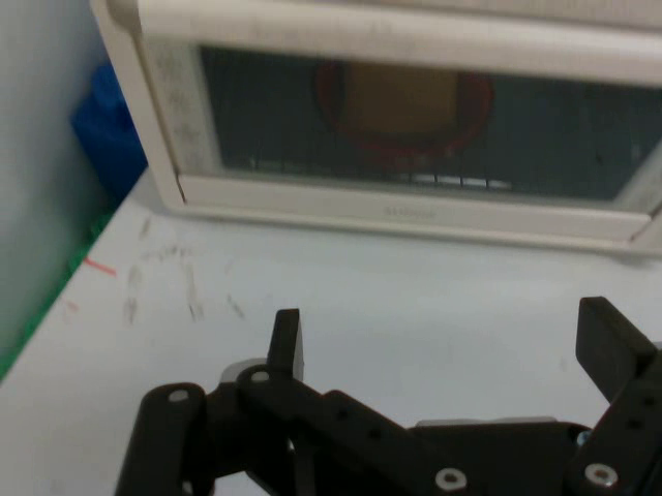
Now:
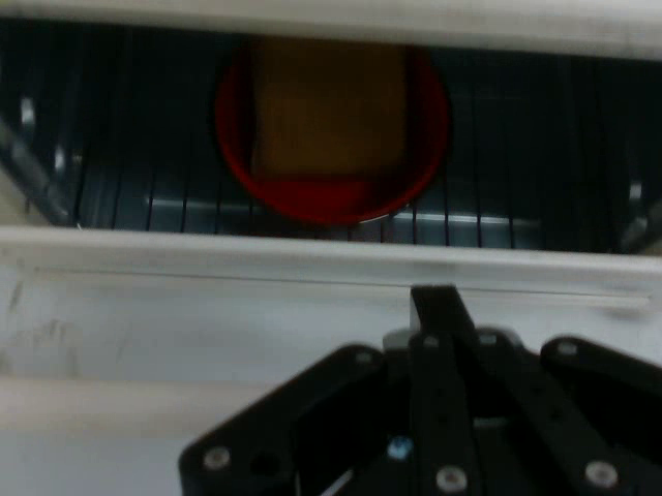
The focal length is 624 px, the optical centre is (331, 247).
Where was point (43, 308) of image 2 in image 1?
[167, 236]
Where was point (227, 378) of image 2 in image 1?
[310, 292]
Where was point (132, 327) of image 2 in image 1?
[236, 252]
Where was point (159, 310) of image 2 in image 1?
[257, 242]
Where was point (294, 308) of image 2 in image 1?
[363, 246]
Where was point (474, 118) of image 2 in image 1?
[510, 104]
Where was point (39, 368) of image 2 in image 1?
[164, 278]
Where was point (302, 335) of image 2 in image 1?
[370, 265]
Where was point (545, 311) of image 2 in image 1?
[567, 257]
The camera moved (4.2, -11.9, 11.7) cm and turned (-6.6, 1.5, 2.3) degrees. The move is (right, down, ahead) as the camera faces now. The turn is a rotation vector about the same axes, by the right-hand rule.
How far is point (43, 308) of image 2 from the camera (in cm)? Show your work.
Same point in image 1: (167, 236)
Lens distortion: small
Corrected for the turn = (167, 236) rotated by (6.6, -1.5, -2.3) degrees = (146, 170)
Disparity in y = 170 - 308 = -138 px
Pixels from centre = 170 - 247 = -77 px
Depth = (focal length × move down - pixels from centre × move ahead) / disparity = (624 × (-11.9) - (-77) × 11.7) / (-138) = (-7425.6 - (-900.9)) / (-138) = -6524.7 / (-138) = 47.3 cm
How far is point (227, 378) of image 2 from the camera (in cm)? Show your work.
Same point in image 1: (310, 292)
Lens distortion: small
Corrected for the turn = (310, 292) rotated by (6.6, -1.5, -2.3) degrees = (294, 221)
Disparity in y = 221 - 378 = -157 px
Pixels from centre = 221 - 247 = -26 px
Depth = (focal length × move down - pixels from centre × move ahead) / disparity = (624 × (-11.9) - (-26) × 11.7) / (-157) = (-7425.6 - (-304.2)) / (-157) = -7121.4 / (-157) = 45.4 cm
